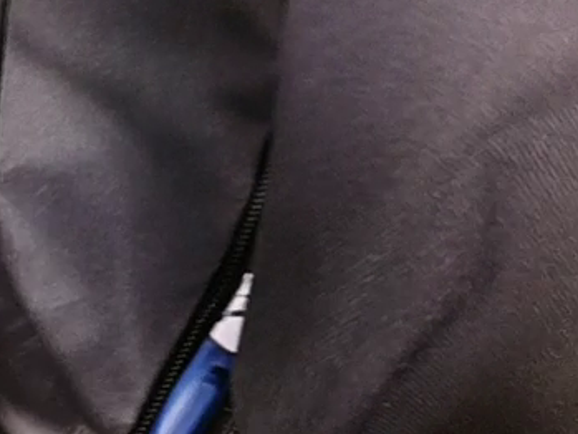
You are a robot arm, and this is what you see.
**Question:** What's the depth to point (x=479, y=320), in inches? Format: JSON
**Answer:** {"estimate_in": 3.5}

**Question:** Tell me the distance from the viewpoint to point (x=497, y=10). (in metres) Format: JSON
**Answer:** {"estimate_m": 0.093}

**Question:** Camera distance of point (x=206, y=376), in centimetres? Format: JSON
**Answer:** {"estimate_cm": 11.6}

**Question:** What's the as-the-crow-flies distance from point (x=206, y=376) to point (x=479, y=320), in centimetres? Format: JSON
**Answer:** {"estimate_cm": 5.9}

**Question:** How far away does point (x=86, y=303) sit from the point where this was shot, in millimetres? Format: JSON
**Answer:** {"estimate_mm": 138}

